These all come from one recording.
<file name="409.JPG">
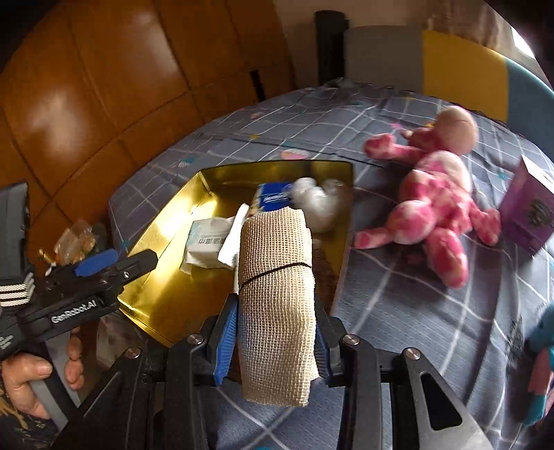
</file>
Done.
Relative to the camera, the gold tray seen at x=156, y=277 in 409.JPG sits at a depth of twenty-eight centimetres.
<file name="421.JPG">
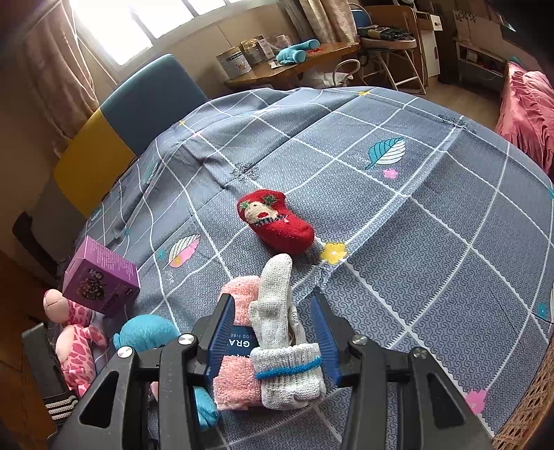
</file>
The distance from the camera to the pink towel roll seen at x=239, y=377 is fourteen centimetres.
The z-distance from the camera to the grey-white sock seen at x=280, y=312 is fourteen centimetres.
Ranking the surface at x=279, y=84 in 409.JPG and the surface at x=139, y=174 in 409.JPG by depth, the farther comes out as the surface at x=279, y=84 in 409.JPG.
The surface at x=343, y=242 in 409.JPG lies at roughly twenty-three centimetres from the camera.
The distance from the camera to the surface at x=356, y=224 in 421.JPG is twenty-one centimetres.
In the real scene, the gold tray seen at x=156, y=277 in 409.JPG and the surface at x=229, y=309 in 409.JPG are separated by twenty-three centimetres, point to point.
